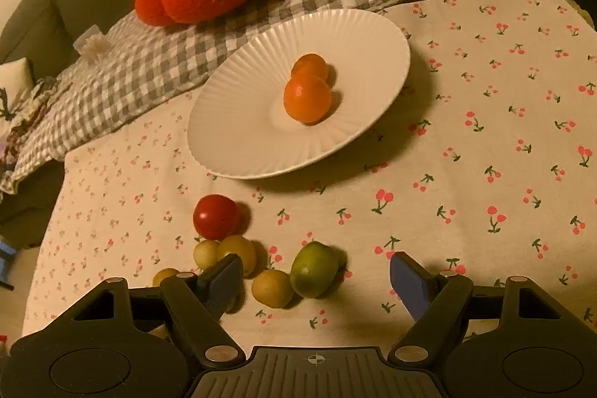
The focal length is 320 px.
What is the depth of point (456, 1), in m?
0.28
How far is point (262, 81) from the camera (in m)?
0.33
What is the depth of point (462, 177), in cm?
20.3
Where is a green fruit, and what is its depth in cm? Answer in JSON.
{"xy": [315, 268], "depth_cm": 18.8}
